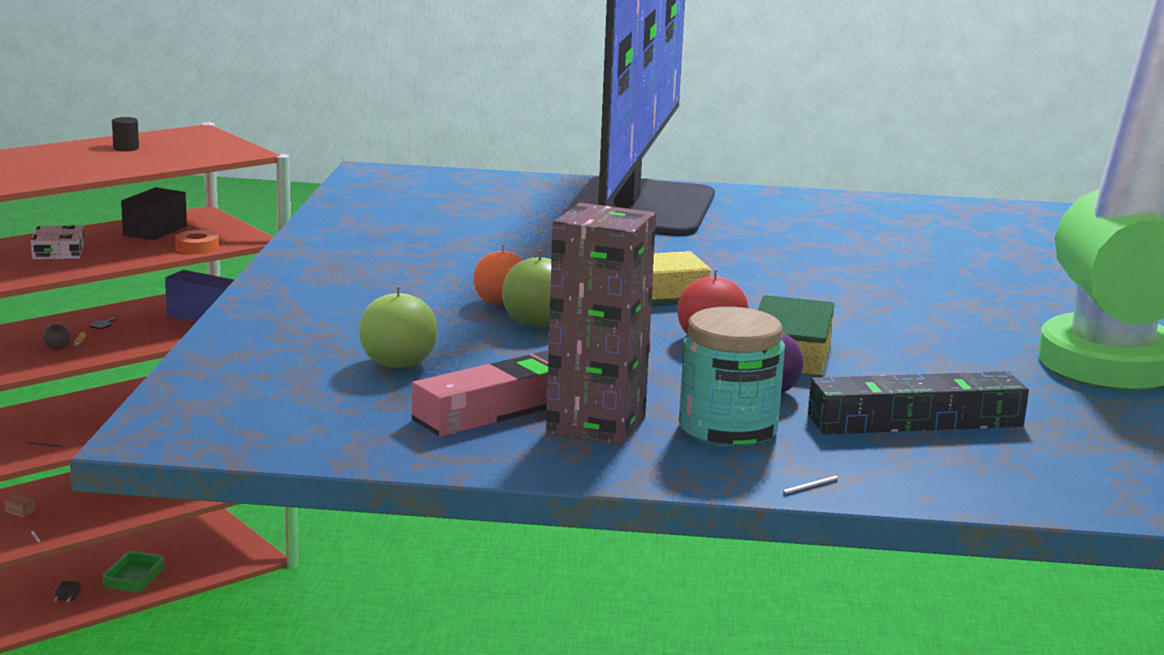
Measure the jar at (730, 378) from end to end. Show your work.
Physical span: about 12.4 cm
Edges: (725, 447), (737, 307)
Span in pixels = sqrt((737 - 725)^2 + (447 - 307)^2) = 141 px
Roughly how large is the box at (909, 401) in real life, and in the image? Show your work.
Physical span: about 20.0 cm
Edges: (808, 406), (1028, 397)
Span in pixels = sqrt((1028 - 808)^2 + (406 - 397)^2) = 220 px
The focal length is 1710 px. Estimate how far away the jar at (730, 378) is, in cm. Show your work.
Depth = focal length * physical span / span in pixels = 1710 * 12.4 / 141 = 150.4 cm
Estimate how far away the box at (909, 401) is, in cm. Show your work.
Depth = focal length * physical span / span in pixels = 1710 * 20.0 / 220 = 155.5 cm
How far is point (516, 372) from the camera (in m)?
1.54
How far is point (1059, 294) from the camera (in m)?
1.93
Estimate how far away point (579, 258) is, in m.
1.44
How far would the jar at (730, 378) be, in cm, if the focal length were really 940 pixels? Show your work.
Depth = focal length * physical span / span in pixels = 940 * 12.4 / 141 = 82.7 cm
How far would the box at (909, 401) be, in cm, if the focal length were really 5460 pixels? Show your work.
Depth = focal length * physical span / span in pixels = 5460 * 20.0 / 220 = 496.4 cm
